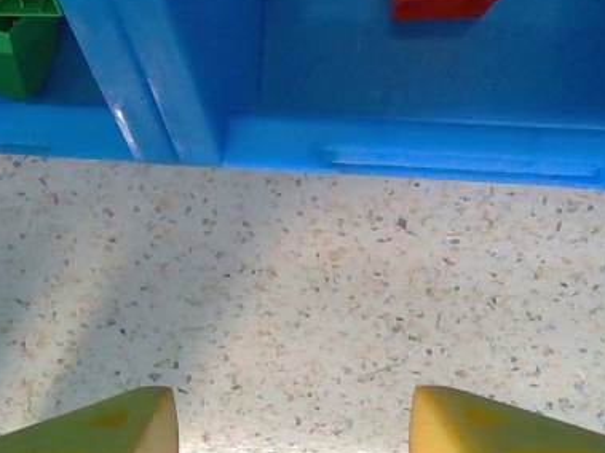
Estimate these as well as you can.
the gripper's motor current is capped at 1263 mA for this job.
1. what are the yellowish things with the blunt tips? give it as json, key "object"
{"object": "gripper fingers"}
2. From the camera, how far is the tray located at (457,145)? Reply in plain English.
The tray located at (457,145) sits about 16.8 cm away.
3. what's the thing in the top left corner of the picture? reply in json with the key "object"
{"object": "green plastic piece, maybe a small bin or block"}
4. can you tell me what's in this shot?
a speckled, light-coloured surface with a blue plastic tray or bin along the top holding something green and something red, and two yellowish gripper fingers at the bottom.
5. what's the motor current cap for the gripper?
1263 mA
